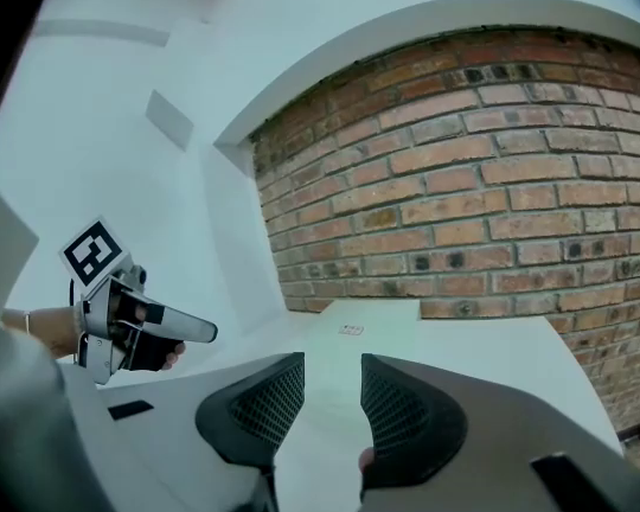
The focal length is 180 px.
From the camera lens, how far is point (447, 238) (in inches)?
12.99

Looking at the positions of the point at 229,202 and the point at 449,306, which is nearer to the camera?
the point at 449,306

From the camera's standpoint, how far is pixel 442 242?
1.107ft

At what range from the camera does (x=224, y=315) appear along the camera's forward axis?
0.521 meters

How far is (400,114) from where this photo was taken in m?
0.329

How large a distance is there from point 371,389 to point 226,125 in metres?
0.684

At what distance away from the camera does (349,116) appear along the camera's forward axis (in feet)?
1.306

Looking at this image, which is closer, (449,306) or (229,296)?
(449,306)

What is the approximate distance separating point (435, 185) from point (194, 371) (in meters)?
0.773

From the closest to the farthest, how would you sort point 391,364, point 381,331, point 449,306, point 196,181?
point 391,364
point 381,331
point 449,306
point 196,181

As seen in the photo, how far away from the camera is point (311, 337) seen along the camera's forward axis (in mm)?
352

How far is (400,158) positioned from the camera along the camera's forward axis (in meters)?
0.355

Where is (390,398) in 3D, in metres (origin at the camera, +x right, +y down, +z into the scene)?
(0.034, 0.073, 0.071)

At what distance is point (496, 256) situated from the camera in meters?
0.272

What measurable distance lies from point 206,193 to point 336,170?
40.7 cm

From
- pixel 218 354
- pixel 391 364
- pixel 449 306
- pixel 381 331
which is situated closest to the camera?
pixel 391 364

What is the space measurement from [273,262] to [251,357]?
0.342 m

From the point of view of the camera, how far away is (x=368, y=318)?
35.3 cm

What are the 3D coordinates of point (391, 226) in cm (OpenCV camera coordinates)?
(16.8, -7.0, 39.9)

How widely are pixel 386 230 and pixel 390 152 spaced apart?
0.611 feet

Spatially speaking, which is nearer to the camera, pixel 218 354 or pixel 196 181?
pixel 218 354

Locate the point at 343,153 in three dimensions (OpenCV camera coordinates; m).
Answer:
(0.056, -0.269, 0.431)
